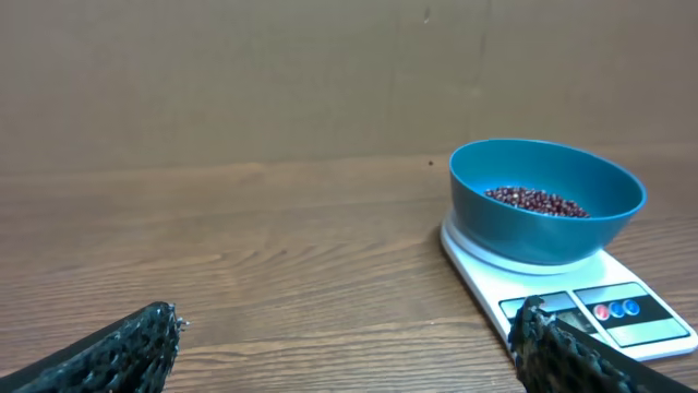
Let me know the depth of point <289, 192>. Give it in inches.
Relative to the camera, point <289, 192> sits at a depth of 20.3 in.

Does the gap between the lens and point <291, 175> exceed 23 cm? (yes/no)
Yes.

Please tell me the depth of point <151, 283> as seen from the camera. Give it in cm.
The range from the camera to point <151, 283> is 35.2 cm.

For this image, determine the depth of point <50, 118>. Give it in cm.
The distance between the lens and point <50, 118> is 53.7 cm.

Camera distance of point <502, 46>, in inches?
Looking through the camera, point <502, 46> is about 22.7 in away.

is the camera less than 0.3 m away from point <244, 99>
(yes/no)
No.

